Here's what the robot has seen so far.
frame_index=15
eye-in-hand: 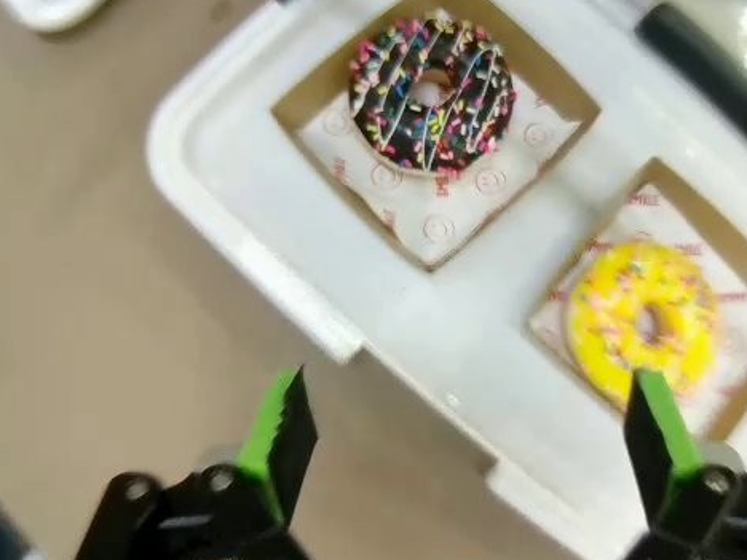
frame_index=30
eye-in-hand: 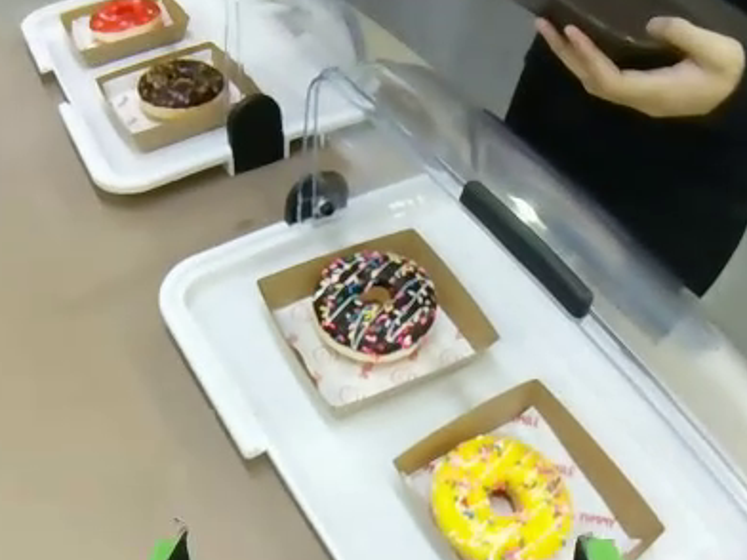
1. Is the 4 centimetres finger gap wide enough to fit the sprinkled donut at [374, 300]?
No.
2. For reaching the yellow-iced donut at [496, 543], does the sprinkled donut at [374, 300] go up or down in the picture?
Down.
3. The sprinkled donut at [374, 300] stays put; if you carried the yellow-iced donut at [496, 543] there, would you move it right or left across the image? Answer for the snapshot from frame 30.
Left.
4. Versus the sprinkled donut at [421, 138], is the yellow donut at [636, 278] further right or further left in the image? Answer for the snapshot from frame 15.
Right.
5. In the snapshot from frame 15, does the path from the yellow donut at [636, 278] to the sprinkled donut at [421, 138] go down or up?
Up.
